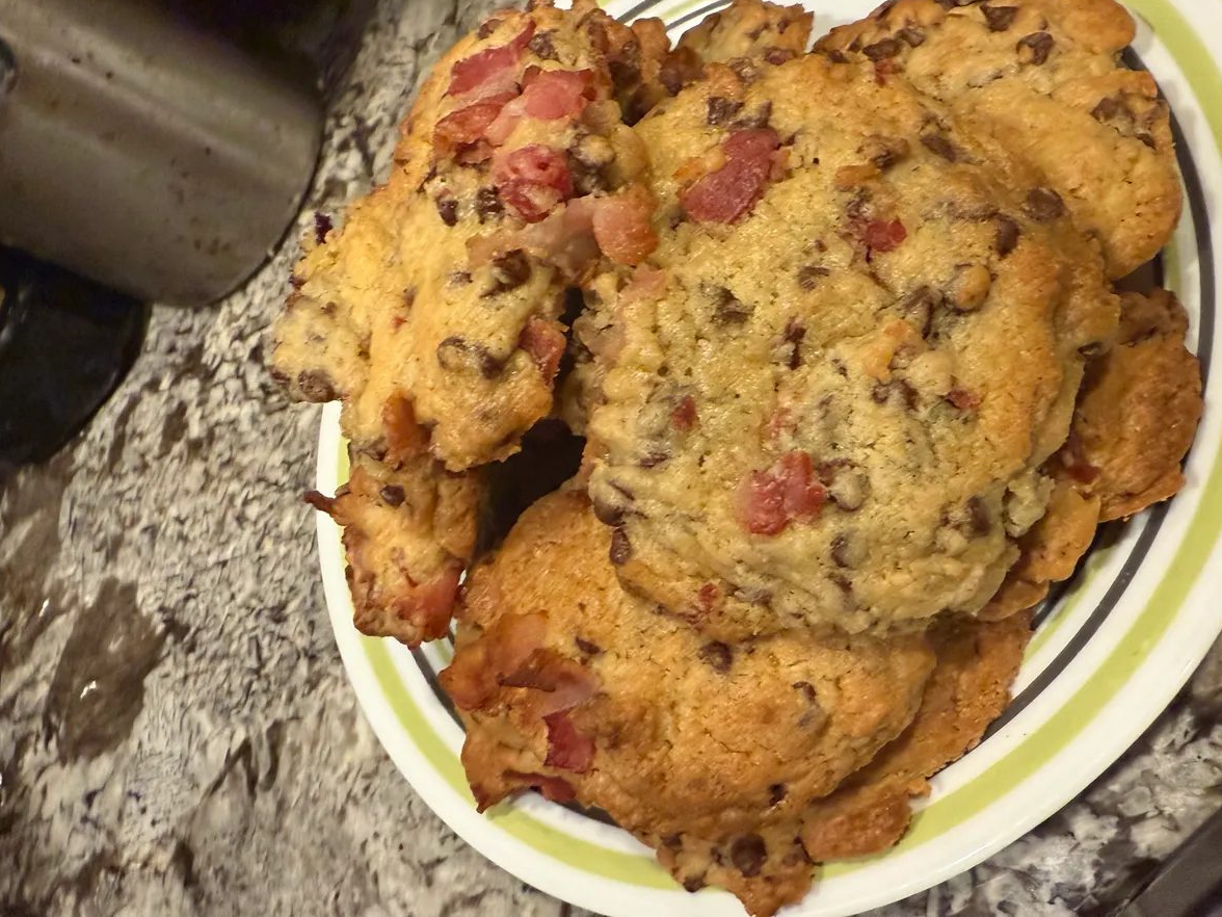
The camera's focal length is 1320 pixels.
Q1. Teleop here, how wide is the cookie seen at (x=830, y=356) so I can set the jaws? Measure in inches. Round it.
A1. 4 inches

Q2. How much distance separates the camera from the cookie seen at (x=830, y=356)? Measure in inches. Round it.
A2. 10 inches

